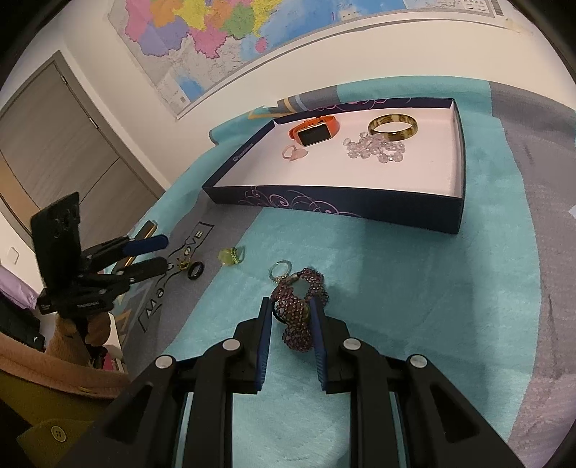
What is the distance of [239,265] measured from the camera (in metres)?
0.196

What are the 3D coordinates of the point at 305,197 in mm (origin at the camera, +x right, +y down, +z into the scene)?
(13, -43, 178)

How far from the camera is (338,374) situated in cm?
6.7

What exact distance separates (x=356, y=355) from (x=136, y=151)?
1557mm

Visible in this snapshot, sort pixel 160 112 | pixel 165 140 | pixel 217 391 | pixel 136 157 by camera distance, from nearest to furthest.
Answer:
pixel 217 391
pixel 160 112
pixel 165 140
pixel 136 157

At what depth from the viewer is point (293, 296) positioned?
12.5 cm

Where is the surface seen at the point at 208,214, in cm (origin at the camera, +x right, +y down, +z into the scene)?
(-11.2, -4.8, 28.8)

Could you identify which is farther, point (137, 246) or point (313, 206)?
point (137, 246)

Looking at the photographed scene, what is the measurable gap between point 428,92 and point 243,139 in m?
0.395

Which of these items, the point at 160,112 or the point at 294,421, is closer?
the point at 294,421

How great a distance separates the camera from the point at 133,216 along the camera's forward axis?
1153 mm

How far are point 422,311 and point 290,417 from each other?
9.4 cm

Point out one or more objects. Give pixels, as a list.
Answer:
- purple beaded bracelet (299, 310)
- clear bead chain (374, 148)
- door (54, 144)
- gold bangle (393, 126)
- map (216, 36)
- black ring (196, 270)

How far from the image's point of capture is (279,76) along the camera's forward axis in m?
0.341

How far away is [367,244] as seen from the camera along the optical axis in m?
0.146

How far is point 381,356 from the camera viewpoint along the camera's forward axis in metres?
0.069

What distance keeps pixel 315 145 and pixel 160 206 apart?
1.246 ft

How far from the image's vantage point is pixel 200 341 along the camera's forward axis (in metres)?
0.160
